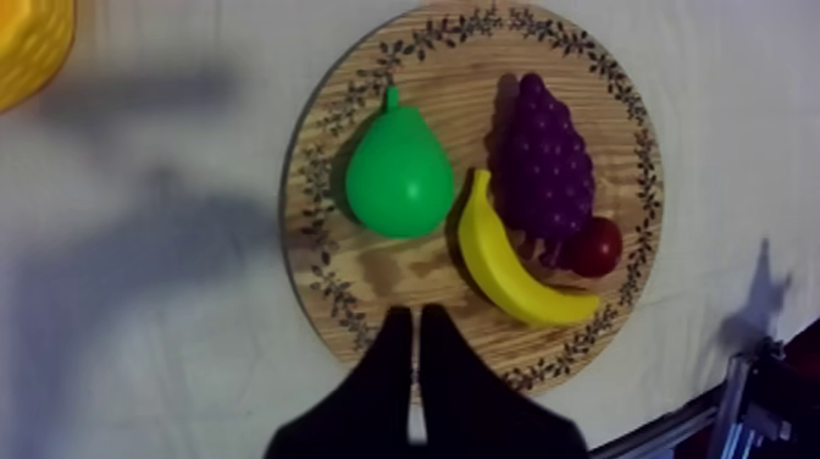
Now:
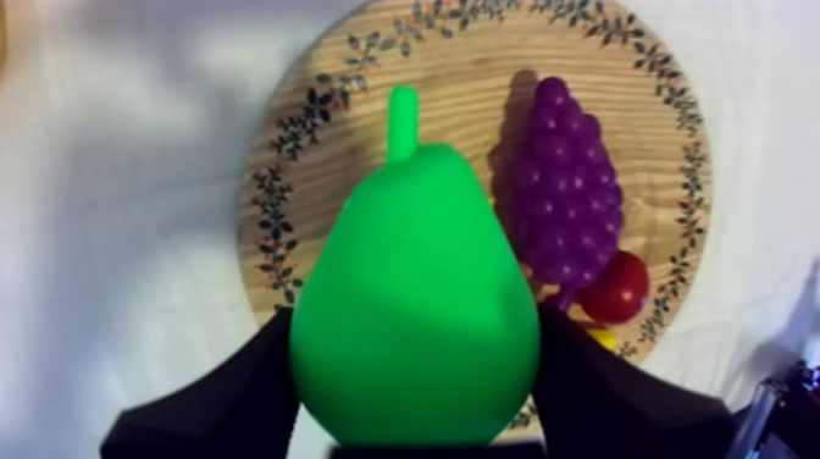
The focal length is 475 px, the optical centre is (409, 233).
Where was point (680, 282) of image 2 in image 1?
[646, 250]
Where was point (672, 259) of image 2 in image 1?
[638, 229]
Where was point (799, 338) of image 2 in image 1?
[762, 314]
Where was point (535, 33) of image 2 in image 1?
[514, 45]
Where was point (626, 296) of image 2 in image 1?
[605, 248]
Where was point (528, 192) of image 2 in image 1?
[520, 159]
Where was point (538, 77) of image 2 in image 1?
[518, 78]
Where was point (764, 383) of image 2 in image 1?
[735, 356]
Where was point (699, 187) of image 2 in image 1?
[652, 166]
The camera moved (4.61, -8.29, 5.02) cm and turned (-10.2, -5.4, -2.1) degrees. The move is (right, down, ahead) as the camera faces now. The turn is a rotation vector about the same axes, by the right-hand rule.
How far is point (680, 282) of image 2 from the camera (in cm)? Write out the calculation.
In image 1: (646, 250)
Lens distortion: too large to triangulate
Depth ≈ 32.3 cm
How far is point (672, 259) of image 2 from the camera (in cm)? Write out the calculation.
In image 1: (638, 229)
Lens distortion: too large to triangulate
Depth ≈ 31.6 cm
